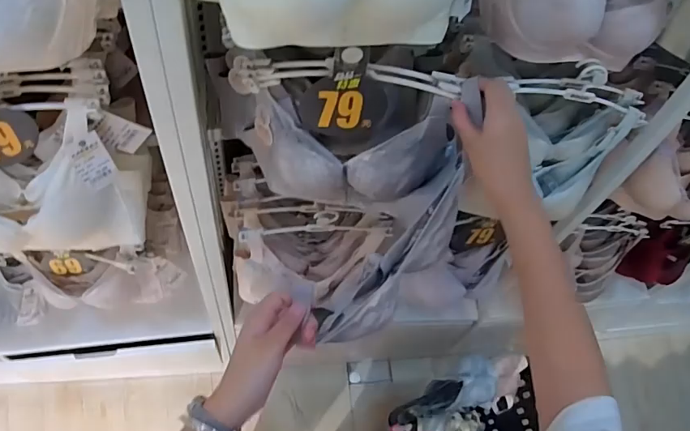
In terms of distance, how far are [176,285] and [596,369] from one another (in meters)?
0.800

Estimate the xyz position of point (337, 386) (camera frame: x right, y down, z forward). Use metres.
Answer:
(-0.017, 0.530, 1.494)

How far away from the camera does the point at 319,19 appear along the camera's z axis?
39.4 centimetres

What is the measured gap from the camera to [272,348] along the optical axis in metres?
0.445

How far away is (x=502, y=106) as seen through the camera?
1.551 feet

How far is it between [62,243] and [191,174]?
0.218m

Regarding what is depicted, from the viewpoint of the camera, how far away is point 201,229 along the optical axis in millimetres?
722

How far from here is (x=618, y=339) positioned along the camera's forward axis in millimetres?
1590

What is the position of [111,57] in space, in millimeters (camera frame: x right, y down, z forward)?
(-315, -239, 629)

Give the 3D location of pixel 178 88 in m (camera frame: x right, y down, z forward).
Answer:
(-0.163, -0.135, 0.479)

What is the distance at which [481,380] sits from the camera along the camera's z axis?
1082 mm

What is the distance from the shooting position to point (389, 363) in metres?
1.585

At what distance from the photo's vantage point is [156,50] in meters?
0.432

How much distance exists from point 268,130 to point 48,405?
4.308 feet

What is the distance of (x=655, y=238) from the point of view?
101.8 cm
